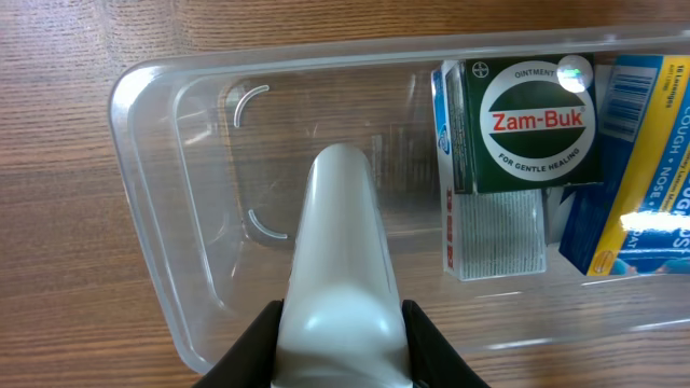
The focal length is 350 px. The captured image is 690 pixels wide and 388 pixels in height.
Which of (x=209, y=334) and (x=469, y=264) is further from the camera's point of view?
(x=469, y=264)

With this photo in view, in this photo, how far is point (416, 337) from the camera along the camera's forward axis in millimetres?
73

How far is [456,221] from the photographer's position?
187mm

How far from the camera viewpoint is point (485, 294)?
0.278 metres

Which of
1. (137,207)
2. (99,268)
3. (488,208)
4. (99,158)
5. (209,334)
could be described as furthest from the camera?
(99,268)

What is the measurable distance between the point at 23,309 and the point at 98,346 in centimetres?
5.5

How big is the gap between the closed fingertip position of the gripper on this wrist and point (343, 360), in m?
0.029

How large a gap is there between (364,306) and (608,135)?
16.4 centimetres

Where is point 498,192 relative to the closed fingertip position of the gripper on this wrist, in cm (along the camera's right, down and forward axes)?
(7.2, -3.5, 6.8)

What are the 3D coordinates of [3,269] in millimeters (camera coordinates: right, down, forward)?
(-227, 50, 230)

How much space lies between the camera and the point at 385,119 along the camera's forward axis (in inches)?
8.62

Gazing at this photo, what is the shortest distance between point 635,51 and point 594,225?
8.4 cm

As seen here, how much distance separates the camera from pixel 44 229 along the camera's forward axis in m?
0.222

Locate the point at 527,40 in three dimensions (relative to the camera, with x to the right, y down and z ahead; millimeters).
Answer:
(110, -94, 211)

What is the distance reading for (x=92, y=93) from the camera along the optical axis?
0.197 m

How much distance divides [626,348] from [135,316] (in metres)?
0.419

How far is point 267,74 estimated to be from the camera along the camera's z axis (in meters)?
0.202

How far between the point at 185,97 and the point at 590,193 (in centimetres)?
22.8

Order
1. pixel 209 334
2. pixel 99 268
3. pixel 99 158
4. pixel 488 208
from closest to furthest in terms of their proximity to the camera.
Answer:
pixel 209 334 < pixel 488 208 < pixel 99 158 < pixel 99 268

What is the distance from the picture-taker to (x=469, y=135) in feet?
0.527

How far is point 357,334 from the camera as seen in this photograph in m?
0.066

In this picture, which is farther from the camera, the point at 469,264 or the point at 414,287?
the point at 414,287

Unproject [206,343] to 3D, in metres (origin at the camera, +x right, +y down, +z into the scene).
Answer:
(-0.062, 0.065, 0.153)

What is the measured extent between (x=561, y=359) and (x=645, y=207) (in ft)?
0.696

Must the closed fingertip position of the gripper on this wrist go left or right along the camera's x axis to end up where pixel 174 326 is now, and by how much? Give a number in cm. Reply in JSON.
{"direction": "left", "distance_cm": 7.0}

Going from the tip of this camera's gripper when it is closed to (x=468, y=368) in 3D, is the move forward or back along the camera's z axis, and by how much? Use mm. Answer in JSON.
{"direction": "back", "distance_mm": 35}

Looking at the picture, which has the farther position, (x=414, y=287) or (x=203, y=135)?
(x=414, y=287)
